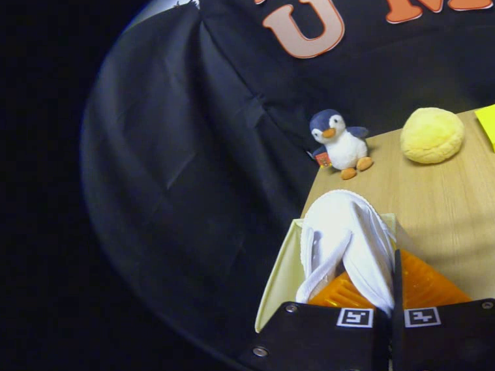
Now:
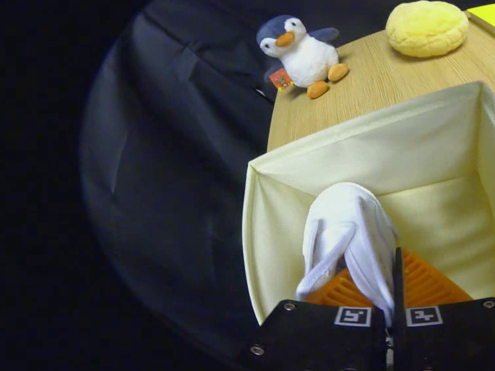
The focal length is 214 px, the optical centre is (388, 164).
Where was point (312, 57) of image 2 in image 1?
[346, 149]
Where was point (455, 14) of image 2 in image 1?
[450, 128]
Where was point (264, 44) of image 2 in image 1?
[314, 132]
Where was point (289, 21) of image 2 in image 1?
[332, 118]
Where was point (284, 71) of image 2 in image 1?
[326, 155]
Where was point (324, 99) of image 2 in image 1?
[351, 181]
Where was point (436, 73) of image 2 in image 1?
[428, 179]
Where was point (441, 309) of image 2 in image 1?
on the gripper
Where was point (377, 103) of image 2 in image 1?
[382, 194]
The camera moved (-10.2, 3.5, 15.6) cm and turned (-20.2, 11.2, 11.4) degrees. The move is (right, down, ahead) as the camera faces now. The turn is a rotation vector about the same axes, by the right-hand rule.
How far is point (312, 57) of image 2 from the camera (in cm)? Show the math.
Same point in image 1: (346, 149)
Lens distortion: too large to triangulate
Depth ≈ 34.9 cm
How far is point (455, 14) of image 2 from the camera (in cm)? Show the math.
Same point in image 1: (450, 128)
Lens distortion: too large to triangulate
Depth ≈ 27.7 cm
